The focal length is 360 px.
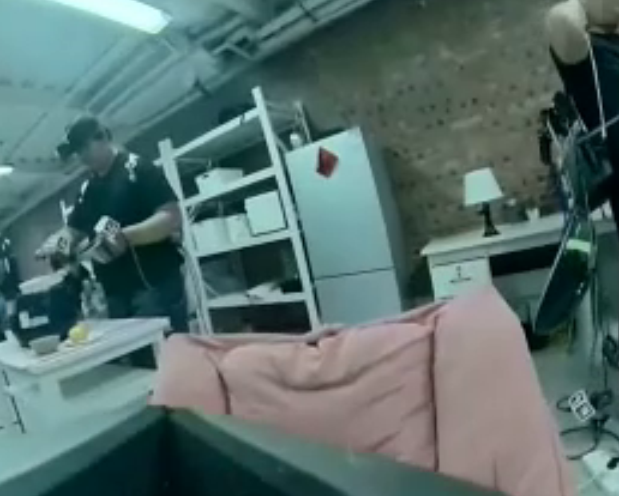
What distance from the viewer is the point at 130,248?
1.399 meters

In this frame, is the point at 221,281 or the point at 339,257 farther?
the point at 221,281

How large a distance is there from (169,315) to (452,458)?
49.64 inches

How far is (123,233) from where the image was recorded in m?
1.358

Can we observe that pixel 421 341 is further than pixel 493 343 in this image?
Yes

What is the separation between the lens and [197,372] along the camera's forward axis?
0.649 m

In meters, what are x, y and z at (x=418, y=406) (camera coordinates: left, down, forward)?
(-0.187, 0.253, 0.595)

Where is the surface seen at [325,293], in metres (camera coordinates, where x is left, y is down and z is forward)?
(-0.105, 0.293, 2.416)

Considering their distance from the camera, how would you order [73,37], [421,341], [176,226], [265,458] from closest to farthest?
[265,458]
[421,341]
[176,226]
[73,37]

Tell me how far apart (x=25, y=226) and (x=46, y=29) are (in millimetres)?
3338

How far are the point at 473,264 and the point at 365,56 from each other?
1.638m

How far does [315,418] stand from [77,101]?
352.7cm

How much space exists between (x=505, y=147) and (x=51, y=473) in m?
2.771

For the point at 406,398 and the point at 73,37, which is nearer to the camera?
the point at 406,398

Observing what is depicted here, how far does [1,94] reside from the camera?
216.2cm

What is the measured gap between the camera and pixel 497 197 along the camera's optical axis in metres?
2.034

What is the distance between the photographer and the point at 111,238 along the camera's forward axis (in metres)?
1.297

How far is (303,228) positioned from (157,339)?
1.297 metres

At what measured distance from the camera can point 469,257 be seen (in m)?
2.082

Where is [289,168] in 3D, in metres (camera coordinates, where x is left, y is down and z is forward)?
(0.119, -0.513, 2.364)

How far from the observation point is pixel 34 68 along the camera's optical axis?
85.78 inches

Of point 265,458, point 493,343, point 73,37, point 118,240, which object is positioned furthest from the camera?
point 73,37

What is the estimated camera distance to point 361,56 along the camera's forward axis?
2.616m
